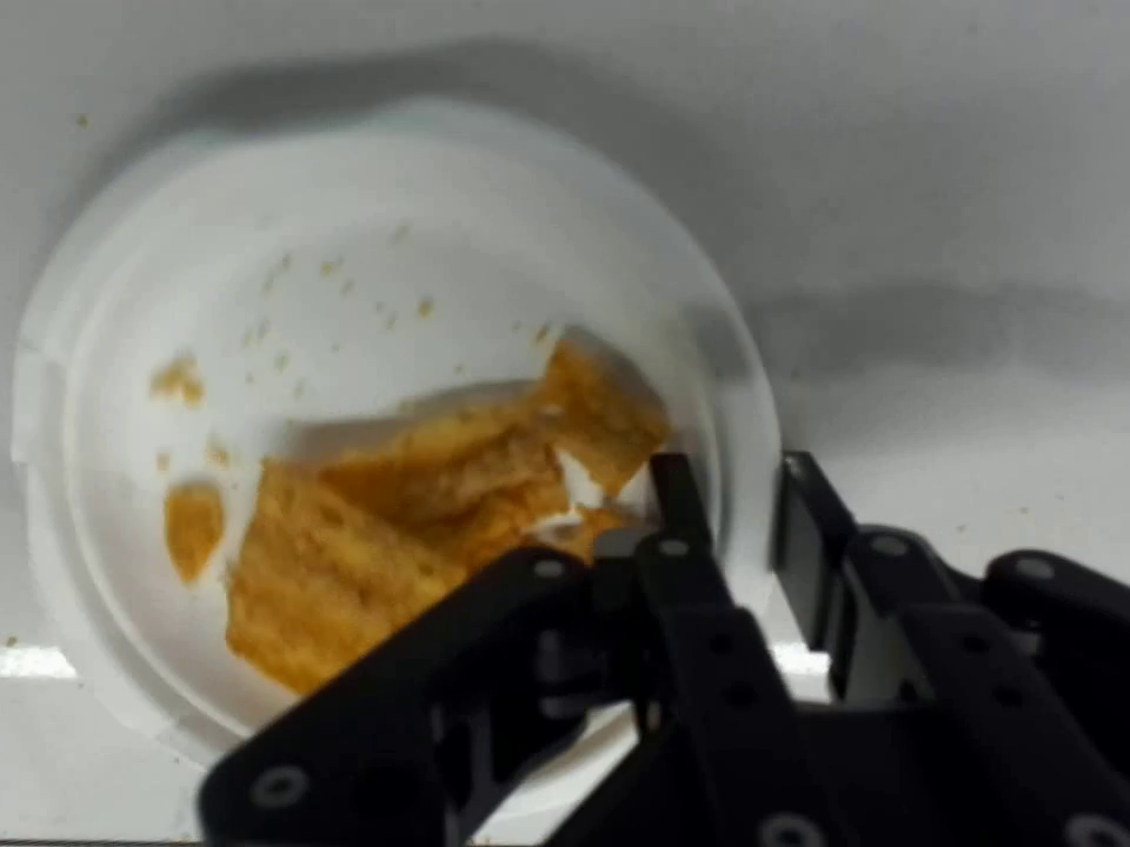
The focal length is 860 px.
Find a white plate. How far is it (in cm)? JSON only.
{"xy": [259, 254], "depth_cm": 16.5}
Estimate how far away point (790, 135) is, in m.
0.158
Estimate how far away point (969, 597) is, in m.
0.124
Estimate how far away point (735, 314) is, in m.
0.163
